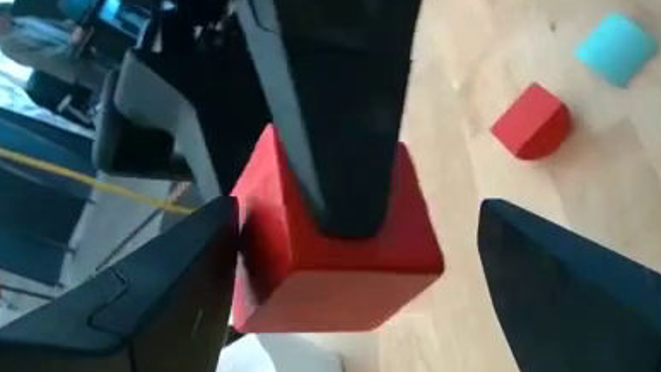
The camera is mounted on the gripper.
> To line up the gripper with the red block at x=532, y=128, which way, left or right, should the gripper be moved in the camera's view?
Right.
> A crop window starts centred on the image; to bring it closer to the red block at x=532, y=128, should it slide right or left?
Right.
